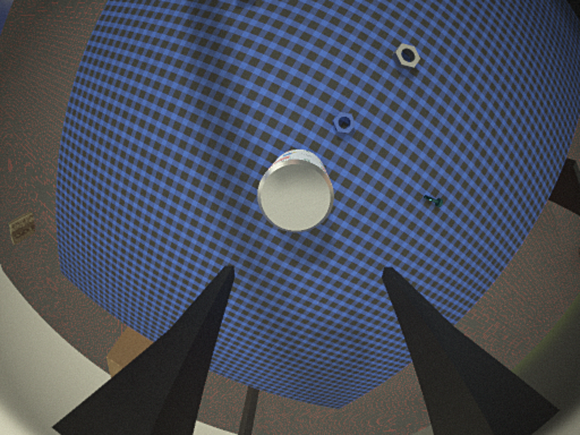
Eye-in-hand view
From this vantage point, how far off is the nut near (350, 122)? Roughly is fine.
28 cm
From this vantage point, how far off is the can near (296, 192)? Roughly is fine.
22 cm
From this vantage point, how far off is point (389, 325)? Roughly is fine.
42 cm
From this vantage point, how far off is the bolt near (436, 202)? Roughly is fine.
31 cm
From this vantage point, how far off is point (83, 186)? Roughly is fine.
35 cm
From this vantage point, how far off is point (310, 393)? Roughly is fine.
54 cm
